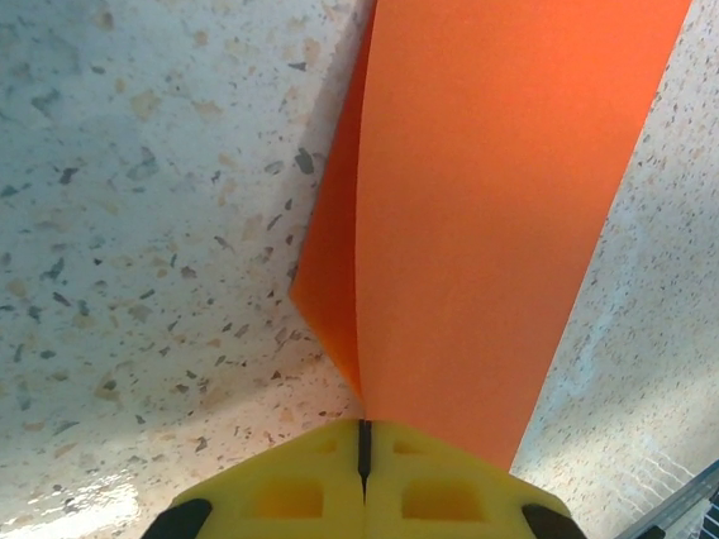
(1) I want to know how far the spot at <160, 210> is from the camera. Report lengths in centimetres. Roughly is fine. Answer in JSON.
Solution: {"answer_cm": 8}
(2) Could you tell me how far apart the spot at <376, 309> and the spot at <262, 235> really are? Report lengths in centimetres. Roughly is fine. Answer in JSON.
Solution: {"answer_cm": 3}
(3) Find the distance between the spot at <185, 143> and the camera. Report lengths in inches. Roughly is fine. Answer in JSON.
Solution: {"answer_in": 3}
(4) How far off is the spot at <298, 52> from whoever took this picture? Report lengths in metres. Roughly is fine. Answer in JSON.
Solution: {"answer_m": 0.08}
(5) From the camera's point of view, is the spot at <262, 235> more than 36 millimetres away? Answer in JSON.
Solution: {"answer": true}
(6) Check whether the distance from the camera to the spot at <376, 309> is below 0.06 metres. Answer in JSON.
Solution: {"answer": false}
